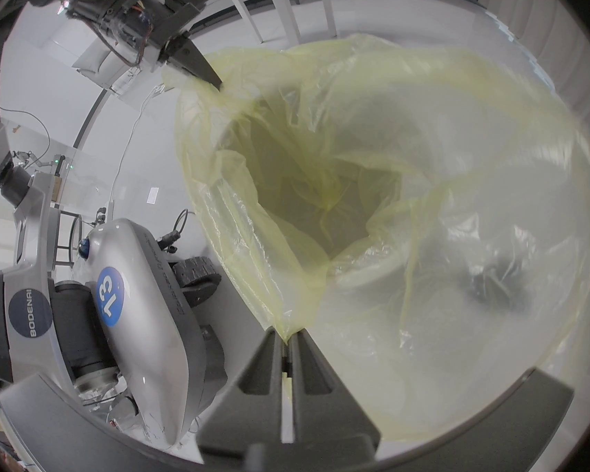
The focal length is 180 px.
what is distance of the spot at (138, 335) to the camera 18.2 cm
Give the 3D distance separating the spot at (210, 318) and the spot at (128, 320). 24.6 cm
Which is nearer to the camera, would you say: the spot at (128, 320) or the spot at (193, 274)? the spot at (128, 320)
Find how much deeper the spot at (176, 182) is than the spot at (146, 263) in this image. 29.1 cm
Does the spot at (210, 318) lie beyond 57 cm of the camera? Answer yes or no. no
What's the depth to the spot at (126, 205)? 59.8 cm
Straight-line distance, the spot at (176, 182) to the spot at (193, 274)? 38.1 cm
